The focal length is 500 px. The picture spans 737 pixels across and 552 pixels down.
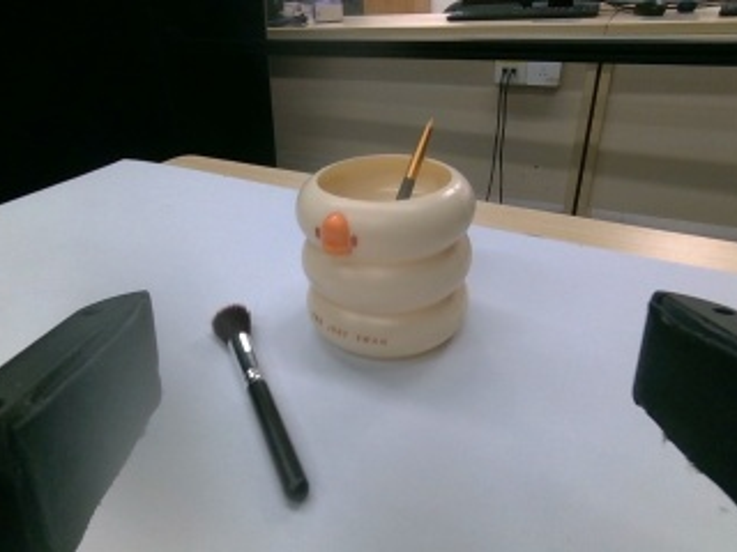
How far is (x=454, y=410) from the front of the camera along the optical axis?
26.3 cm

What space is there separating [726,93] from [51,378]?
5.110 ft

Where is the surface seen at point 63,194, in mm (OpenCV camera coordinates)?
(-359, -96, 572)

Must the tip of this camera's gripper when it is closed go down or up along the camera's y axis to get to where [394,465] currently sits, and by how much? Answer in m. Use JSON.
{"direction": "down", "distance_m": 0.083}

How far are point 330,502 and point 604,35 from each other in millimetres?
1075

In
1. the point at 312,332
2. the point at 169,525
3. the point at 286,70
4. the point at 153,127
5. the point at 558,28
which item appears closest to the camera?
the point at 169,525

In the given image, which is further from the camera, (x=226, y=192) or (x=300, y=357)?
(x=226, y=192)

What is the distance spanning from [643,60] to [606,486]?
3.186ft

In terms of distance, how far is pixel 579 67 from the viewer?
134.5 centimetres

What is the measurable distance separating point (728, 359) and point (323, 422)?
0.211 m

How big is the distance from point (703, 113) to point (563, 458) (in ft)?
4.524

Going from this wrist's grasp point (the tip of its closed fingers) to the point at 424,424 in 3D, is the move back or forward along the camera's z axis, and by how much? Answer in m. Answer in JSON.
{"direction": "forward", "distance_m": 0.143}

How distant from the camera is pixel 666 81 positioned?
4.207 feet

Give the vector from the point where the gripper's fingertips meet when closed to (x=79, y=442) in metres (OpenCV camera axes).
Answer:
(-0.043, 0.016, -0.048)

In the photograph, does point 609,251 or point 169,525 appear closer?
point 169,525

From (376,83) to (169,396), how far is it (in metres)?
1.502

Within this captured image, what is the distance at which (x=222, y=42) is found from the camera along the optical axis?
4.494ft

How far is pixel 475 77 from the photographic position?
57.40 inches

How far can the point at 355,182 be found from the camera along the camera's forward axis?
0.322 meters

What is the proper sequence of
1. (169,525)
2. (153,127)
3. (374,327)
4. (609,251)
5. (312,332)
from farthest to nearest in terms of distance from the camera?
1. (153,127)
2. (609,251)
3. (312,332)
4. (374,327)
5. (169,525)

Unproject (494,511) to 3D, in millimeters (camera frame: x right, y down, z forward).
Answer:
(53, 100, 212)

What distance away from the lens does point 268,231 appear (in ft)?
1.508

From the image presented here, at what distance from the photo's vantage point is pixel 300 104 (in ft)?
5.825

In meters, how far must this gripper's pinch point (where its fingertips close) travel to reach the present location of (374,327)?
0.171

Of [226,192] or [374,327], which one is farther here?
[226,192]

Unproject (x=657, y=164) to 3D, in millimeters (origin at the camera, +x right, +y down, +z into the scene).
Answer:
(782, -303, 1375)

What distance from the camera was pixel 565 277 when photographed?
0.372m
